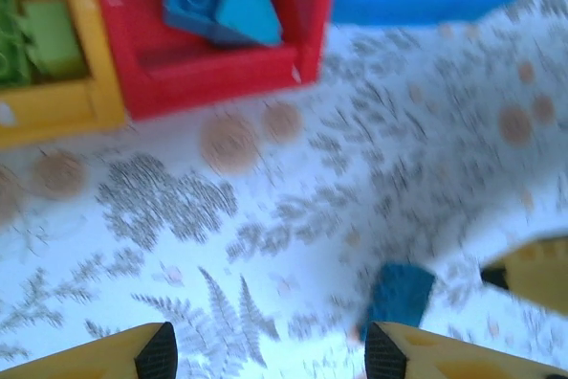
Hooking the yellow bin near (42, 117) and towing it leftward across the picture would take it which way, toward the centre or away from the centre? Format: JSON

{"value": "away from the centre"}

Would the yellow bin near (42, 117) be cut away before the middle if you cropped the photo bit by bit from its left side? Format: JSON

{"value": "yes"}

